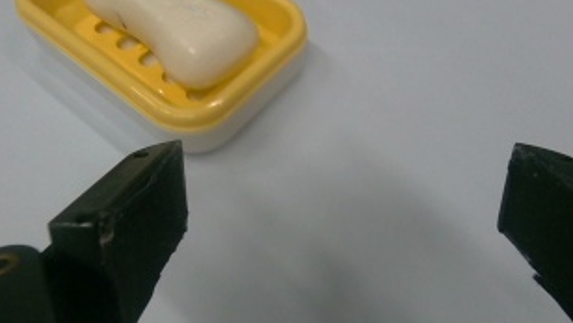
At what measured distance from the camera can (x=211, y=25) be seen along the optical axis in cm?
18.6

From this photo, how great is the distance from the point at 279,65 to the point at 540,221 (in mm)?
137

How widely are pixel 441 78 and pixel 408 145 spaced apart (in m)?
0.054

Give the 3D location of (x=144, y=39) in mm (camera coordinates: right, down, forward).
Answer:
(-68, -59, 195)

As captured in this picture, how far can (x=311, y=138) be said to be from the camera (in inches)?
8.29

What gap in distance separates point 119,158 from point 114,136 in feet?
0.043

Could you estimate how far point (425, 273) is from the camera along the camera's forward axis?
18.2cm

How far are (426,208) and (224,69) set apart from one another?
0.387 feet

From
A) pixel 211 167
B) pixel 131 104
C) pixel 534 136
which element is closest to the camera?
pixel 131 104

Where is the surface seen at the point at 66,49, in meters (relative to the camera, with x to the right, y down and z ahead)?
(-0.102, -0.052, 0.189)

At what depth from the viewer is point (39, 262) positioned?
6.3 centimetres

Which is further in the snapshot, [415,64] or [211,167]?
[415,64]

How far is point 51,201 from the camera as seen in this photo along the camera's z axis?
0.186 m

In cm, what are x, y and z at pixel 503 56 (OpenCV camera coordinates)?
(13.7, -6.7, 24.7)

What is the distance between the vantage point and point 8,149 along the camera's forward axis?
19.7 cm

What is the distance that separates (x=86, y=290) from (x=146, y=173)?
0.90 inches

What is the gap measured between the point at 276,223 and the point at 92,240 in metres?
0.128

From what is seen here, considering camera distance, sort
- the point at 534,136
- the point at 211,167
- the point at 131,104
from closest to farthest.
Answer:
the point at 131,104, the point at 211,167, the point at 534,136

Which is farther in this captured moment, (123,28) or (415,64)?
(415,64)

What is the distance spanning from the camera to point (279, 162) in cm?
20.3

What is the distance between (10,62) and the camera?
220 millimetres

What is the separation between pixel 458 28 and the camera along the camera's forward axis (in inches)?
10.09

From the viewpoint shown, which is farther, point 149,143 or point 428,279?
point 149,143
